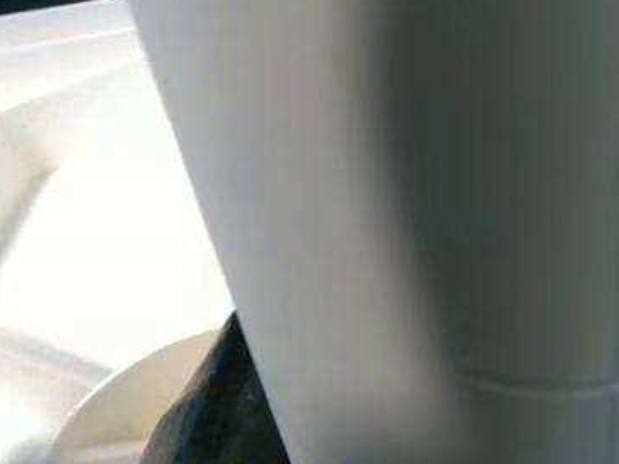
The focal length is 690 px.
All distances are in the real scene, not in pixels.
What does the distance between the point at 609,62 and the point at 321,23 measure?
20 mm

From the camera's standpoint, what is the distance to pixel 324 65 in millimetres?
49

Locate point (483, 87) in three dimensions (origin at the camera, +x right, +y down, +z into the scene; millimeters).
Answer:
(12, -10, 47)

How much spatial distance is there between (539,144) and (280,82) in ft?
0.07

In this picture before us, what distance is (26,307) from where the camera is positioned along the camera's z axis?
299 millimetres

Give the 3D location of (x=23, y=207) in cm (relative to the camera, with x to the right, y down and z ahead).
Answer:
(-13.4, -1.3, 34.7)

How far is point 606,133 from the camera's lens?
0.05 metres

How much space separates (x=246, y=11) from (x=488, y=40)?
18mm

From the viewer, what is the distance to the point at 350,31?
0.05 metres

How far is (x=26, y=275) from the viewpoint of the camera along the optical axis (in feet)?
1.03

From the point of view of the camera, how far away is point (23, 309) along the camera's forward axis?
299mm

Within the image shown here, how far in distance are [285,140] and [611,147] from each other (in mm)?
25

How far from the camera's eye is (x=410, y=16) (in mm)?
46

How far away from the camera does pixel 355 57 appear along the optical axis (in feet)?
0.16

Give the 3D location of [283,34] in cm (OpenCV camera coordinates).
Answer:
(-0.2, -1.4, 4.9)

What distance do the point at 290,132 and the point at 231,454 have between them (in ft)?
0.09

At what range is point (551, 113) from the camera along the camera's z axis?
4.7 centimetres
